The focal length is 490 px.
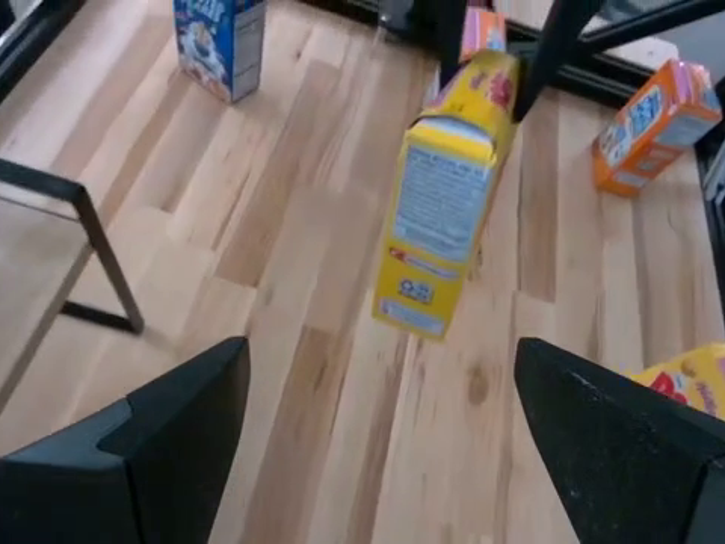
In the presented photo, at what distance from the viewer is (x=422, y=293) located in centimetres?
24.6

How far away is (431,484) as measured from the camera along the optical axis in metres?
0.37

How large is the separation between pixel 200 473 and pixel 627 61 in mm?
747

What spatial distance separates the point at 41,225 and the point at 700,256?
61.0cm

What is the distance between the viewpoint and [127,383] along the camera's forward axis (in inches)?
13.70

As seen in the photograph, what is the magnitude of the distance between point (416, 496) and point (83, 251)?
27.8 centimetres

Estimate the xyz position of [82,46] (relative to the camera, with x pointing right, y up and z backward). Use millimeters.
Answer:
(-284, 228, -482)

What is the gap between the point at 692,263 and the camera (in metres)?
0.54

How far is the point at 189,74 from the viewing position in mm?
493

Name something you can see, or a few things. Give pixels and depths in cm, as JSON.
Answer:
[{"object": "table", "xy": [296, 363], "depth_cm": 38.4}]

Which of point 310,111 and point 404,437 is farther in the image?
point 310,111

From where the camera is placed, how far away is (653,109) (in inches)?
19.39

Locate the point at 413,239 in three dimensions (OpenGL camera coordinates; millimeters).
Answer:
(22, 15, -222)

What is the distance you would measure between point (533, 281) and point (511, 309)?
0.137ft

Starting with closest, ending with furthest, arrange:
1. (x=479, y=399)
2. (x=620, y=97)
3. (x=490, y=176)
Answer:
(x=490, y=176), (x=479, y=399), (x=620, y=97)

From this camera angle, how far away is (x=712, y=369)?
1.074 ft

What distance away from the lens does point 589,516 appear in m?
0.08

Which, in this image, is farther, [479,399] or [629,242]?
[629,242]
